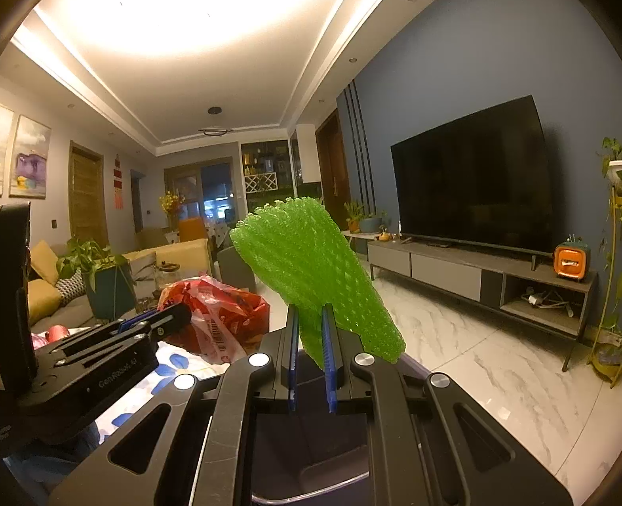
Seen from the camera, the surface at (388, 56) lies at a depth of 70.4 in.
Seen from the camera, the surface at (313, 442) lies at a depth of 13.2 in.
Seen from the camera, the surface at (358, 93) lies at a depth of 99.0 in.
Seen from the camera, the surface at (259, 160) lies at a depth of 186.7 in.
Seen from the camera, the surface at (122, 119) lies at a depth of 93.9 in.
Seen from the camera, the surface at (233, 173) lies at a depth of 183.5 in.
